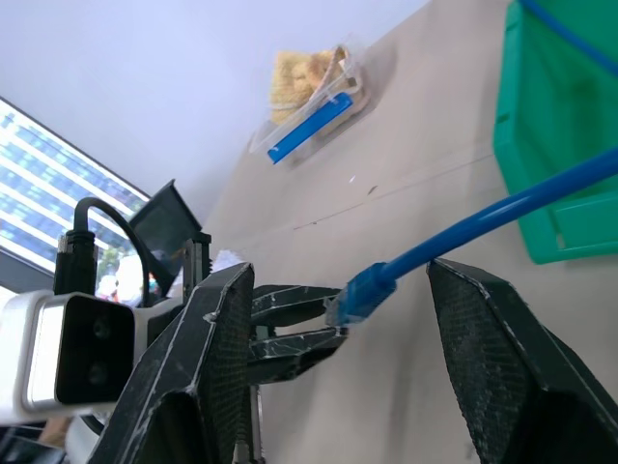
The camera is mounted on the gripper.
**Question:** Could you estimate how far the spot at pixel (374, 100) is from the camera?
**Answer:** 48 cm

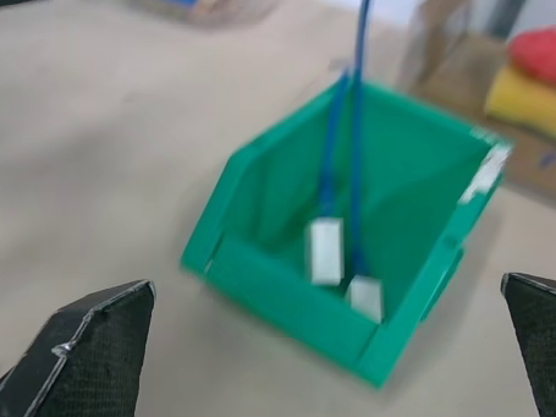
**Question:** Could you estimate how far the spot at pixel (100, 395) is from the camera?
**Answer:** 7 cm

